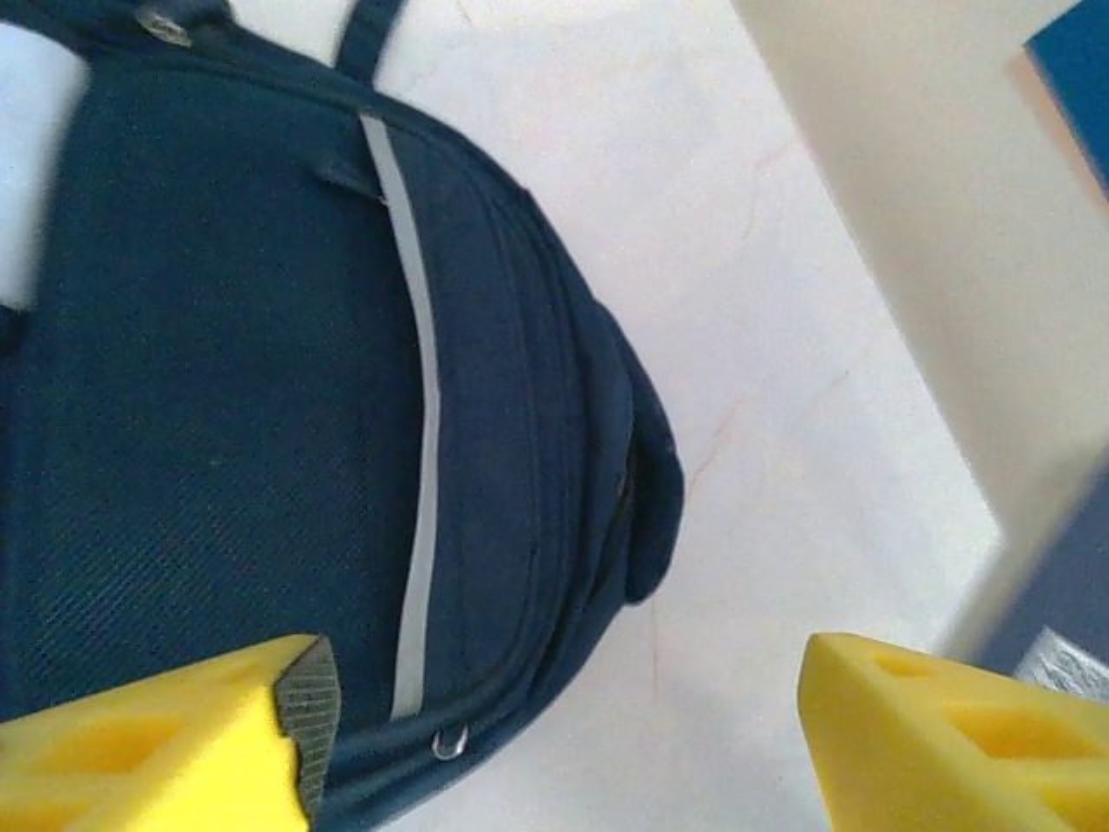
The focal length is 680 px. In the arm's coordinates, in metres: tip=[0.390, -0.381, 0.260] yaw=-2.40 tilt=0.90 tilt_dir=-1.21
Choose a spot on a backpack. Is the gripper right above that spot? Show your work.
Backpack: at (321, 390)
Spot straight below the gripper: (380, 664)
Error right in the picture: about -0.027 m
Error up in the picture: about 0.088 m
Picture right, in the arm's axes = (cos(yaw), sin(yaw)) = (cos(-2.40), sin(-2.40)) = (-0.737, -0.675)
Picture up, in the arm's axes = (-sin(yaw), cos(yaw)) = (0.675, -0.737)
Move = error right * picture right + error up * picture up = -0.027 * (-0.737, -0.675) + 0.088 * (0.675, -0.737) = (0.079, -0.047) m
Goal = tip + move = (0.390, -0.381) + (0.079, -0.047) = (0.469, -0.428) m
Length of the move = sqrt(0.079^2 + (-0.047)^2) = 0.092 m
Lined up (within 0.02 m)? 0.092 >= 0.02, so no
